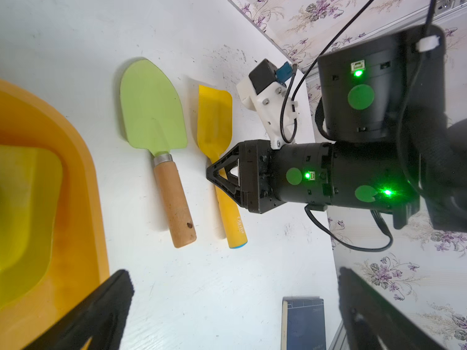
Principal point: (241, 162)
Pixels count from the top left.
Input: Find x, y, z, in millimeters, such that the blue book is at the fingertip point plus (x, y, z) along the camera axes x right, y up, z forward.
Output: (125, -223, 309)
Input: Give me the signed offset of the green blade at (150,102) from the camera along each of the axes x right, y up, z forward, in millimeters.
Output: (-96, 61, 227)
